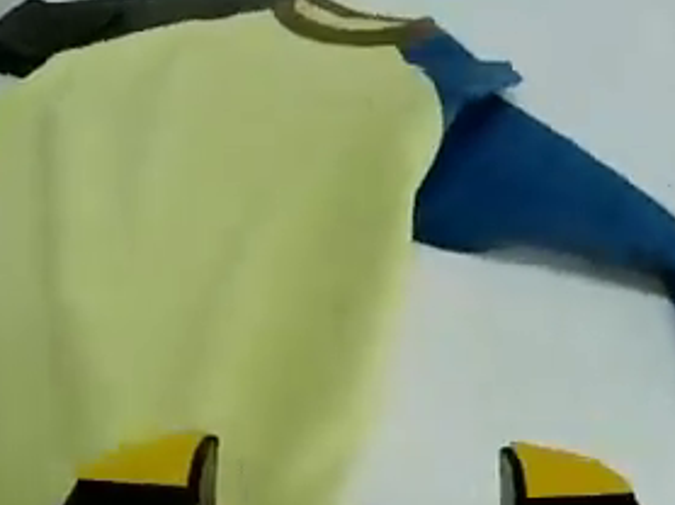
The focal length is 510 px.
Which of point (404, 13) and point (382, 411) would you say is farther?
point (404, 13)

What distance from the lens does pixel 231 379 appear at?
0.674ft

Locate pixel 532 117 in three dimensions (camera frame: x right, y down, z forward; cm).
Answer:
(12.5, -8.5, 30.2)

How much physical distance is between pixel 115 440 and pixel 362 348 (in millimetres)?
112

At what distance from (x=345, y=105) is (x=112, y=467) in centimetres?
25.6

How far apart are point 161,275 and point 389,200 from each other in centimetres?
11.9

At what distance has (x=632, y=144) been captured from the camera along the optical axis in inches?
11.58

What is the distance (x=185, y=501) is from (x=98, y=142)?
10.54 inches

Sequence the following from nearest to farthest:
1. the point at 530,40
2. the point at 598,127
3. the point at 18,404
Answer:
the point at 18,404
the point at 598,127
the point at 530,40

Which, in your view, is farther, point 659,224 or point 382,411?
point 659,224

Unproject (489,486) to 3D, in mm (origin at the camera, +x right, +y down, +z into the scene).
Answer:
(58, 93, 180)

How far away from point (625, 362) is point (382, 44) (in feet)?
0.876

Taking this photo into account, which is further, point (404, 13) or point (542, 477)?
point (404, 13)

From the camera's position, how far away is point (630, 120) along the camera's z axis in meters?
0.310

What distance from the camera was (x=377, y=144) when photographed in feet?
0.908

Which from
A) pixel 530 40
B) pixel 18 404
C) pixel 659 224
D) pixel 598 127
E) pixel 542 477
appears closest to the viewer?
pixel 542 477

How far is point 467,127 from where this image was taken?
0.284m

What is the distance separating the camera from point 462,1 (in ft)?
1.331

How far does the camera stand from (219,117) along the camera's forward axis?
0.984 feet

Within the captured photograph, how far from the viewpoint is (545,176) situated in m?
0.261

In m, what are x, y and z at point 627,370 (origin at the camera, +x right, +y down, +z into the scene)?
(0.132, 0.057, 0.205)

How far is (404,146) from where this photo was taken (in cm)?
26.8
